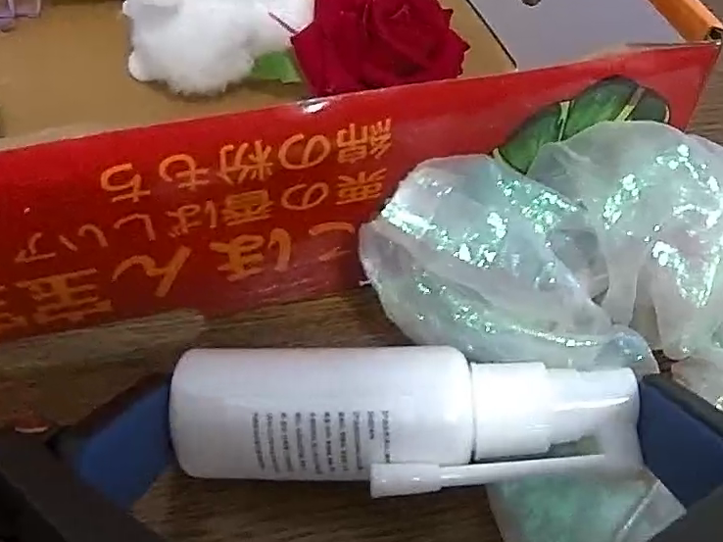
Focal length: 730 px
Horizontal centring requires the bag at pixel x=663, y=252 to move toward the left.
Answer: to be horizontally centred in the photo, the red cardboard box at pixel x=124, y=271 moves right.
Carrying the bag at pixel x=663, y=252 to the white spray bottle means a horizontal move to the left in the frame.
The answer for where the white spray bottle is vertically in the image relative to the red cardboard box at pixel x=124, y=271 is down.
